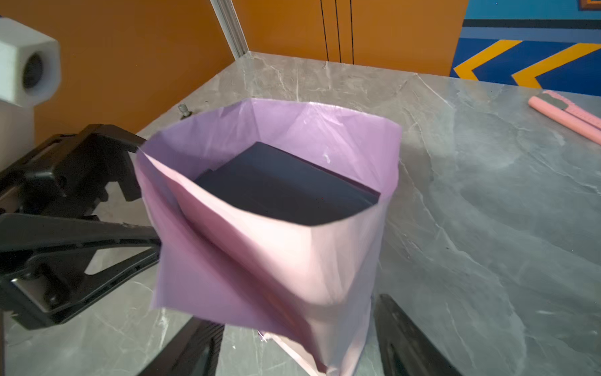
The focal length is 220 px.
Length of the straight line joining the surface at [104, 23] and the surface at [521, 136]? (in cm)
Approximately 79.3cm
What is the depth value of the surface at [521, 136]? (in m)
Approximately 0.294m
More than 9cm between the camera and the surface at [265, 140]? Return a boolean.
True
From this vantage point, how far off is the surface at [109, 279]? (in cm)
Approximately 13.6cm
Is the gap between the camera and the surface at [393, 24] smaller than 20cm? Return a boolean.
False
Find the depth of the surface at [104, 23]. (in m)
Approximately 0.475m
